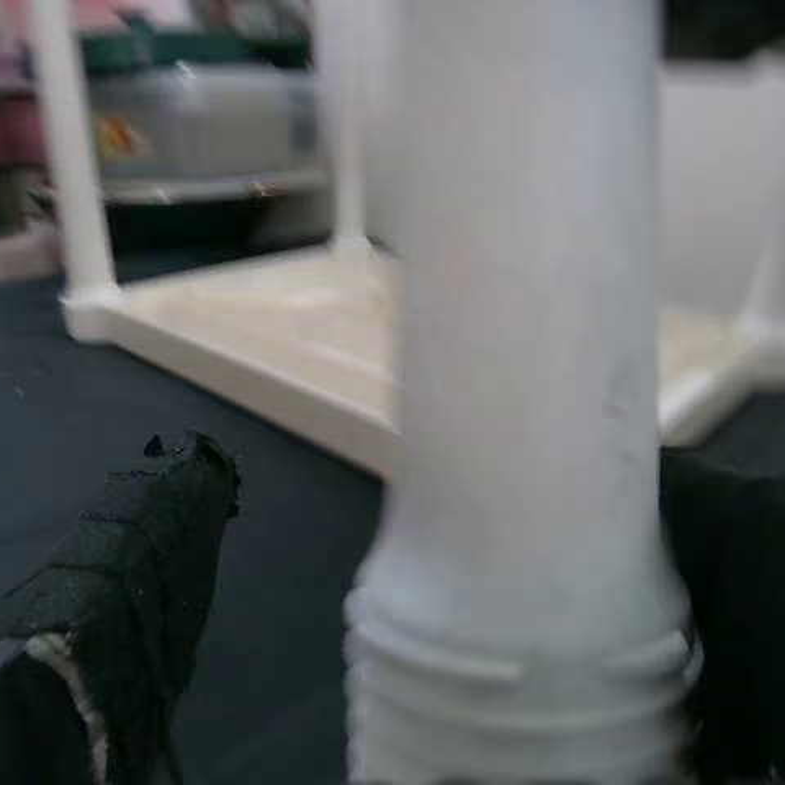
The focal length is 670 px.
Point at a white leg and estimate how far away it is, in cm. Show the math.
Location: (59, 69)
Opposite edges: (52, 172), (95, 166)
Size in pixels = sqrt((95 - 52)^2 + (172 - 166)^2) = 43 px
Real size: about 3.6 cm
Distance = focal length * real size / size in pixels = 670 * 3.6 / 43 = 56.1 cm
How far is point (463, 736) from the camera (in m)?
0.079
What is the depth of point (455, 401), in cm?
8.4
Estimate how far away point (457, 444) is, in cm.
8.4
